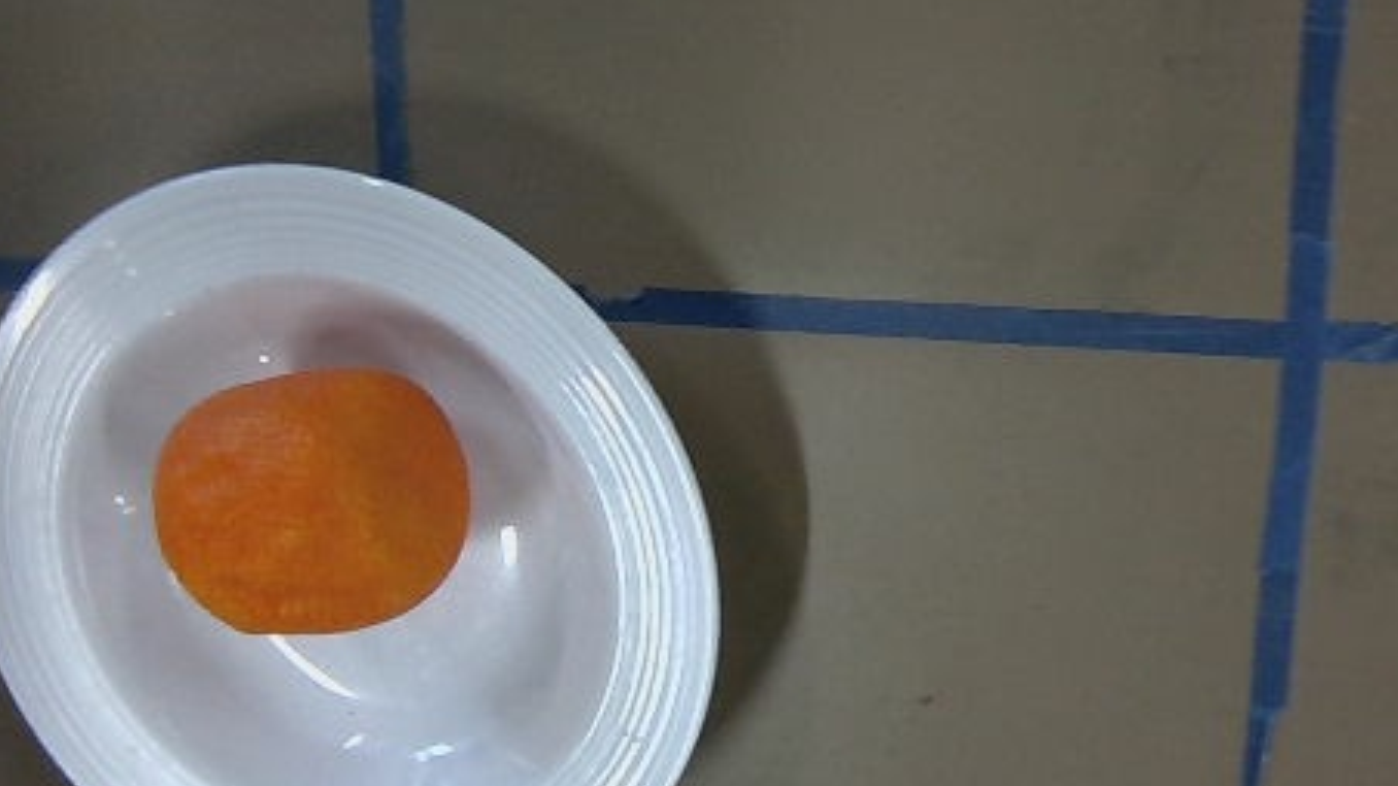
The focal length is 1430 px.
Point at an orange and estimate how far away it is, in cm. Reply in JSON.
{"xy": [313, 487], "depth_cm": 34.6}
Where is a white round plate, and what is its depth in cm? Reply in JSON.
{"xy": [320, 775], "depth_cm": 42.8}
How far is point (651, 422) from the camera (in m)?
0.367
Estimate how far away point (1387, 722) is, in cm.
38.3
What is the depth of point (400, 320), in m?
0.384
